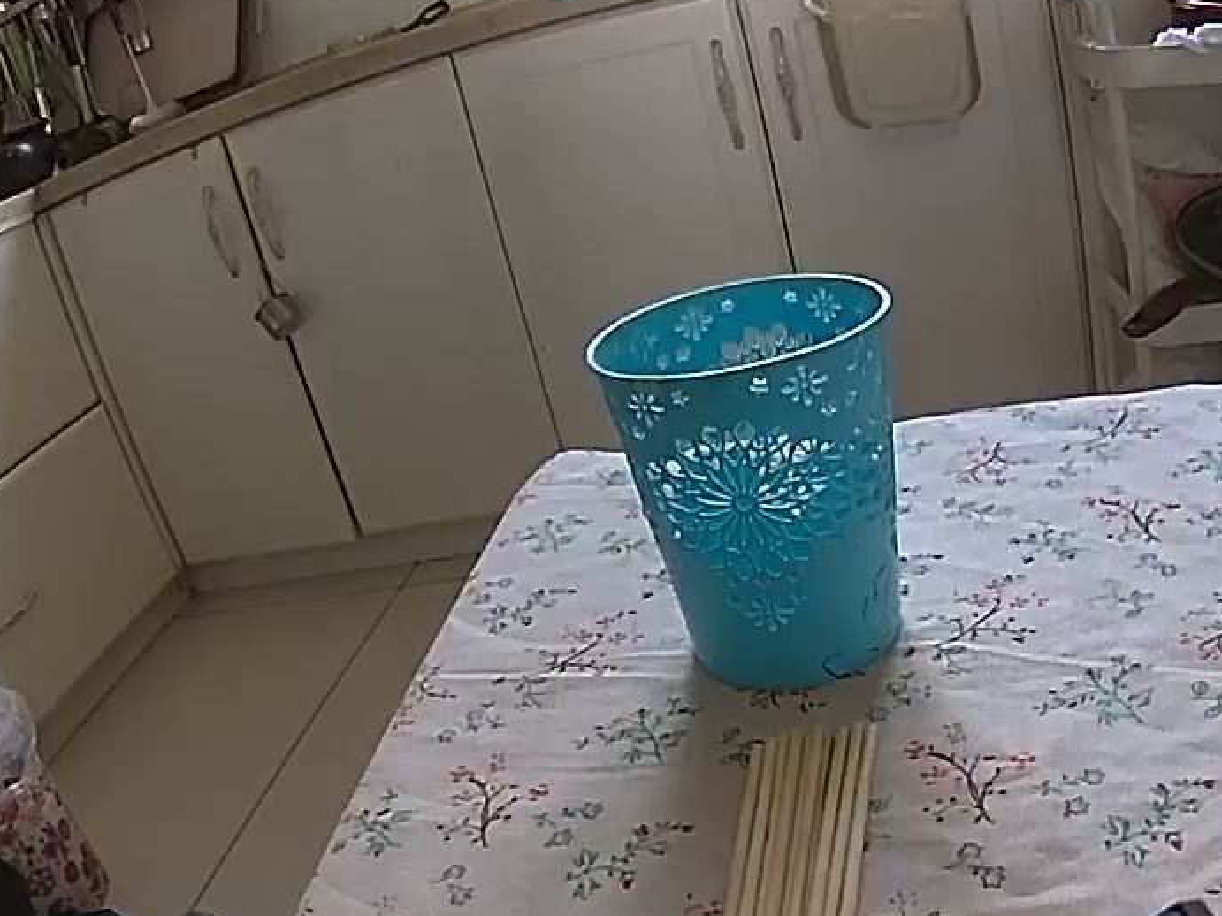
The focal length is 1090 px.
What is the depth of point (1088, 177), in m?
1.208
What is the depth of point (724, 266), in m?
1.352
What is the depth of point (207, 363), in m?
1.524
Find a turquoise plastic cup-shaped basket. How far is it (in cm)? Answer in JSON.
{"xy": [748, 396], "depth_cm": 40.6}
